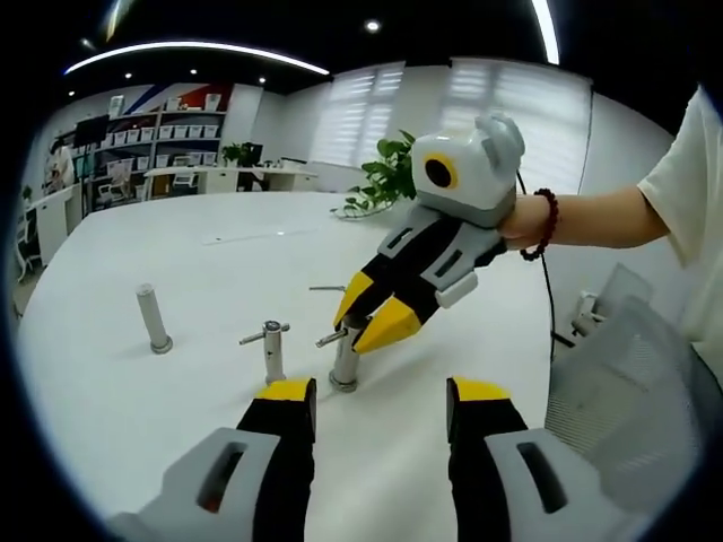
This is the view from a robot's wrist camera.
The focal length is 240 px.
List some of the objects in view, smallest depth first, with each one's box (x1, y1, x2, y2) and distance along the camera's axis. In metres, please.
- green potted plant: [331, 130, 416, 218]; 0.772 m
- white desk: [145, 166, 317, 199]; 2.100 m
- white window blind: [311, 63, 403, 167]; 3.051 m
- white storage box: [203, 125, 218, 139]; 3.195 m

